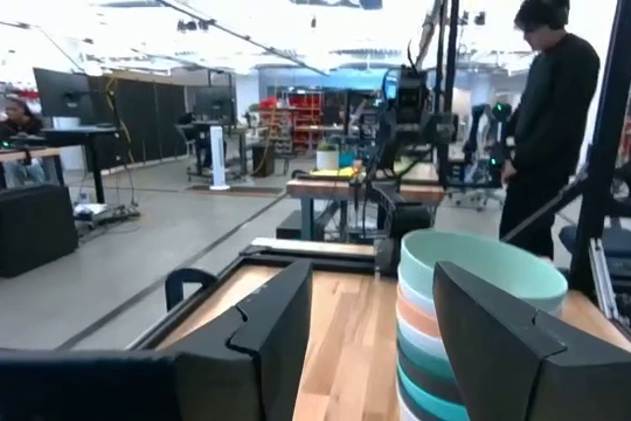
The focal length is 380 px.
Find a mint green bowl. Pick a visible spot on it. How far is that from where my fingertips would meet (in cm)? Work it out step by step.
Where the fingertips would meet: at (379, 280), depth ≈ 11.0 cm
Mint green bowl: at (522, 274), depth ≈ 38.1 cm
Ahead = object depth - fingertip depth = 38.1 - 11.0 = 27.1 cm
Right of the fingertips ≈ 17.0 cm
Down from the fingertips ≈ 4.2 cm
Distance = √(ahead² + right² + down²) = √(27.1² + 17.0² + 4.2²) = 32.3 cm
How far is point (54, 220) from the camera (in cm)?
306.1
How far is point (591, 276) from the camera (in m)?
0.75
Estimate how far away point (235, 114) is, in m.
5.71
